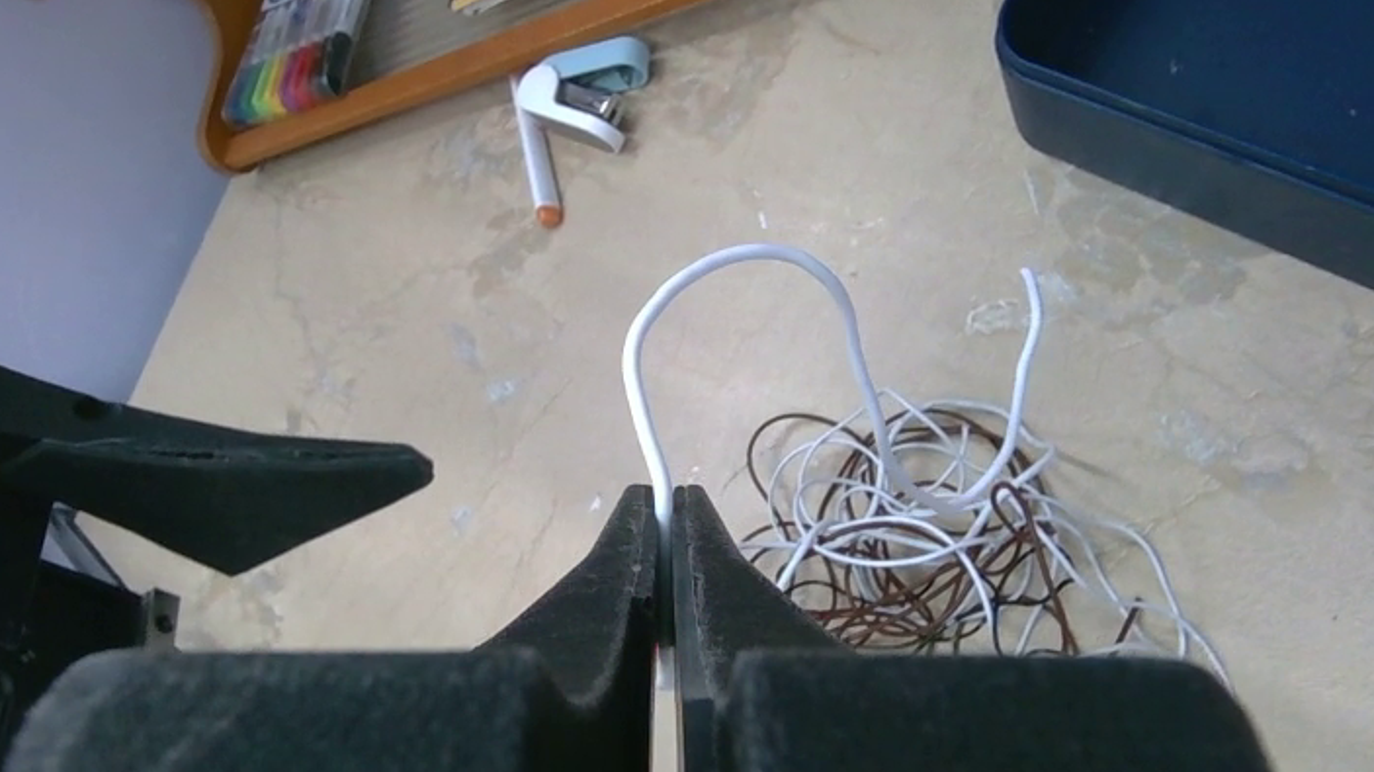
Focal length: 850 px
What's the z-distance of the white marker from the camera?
45.1 cm, roughly.
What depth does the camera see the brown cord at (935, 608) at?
Maybe 31.6 cm.
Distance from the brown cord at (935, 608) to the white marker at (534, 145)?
Around 30.7 cm, point to point.
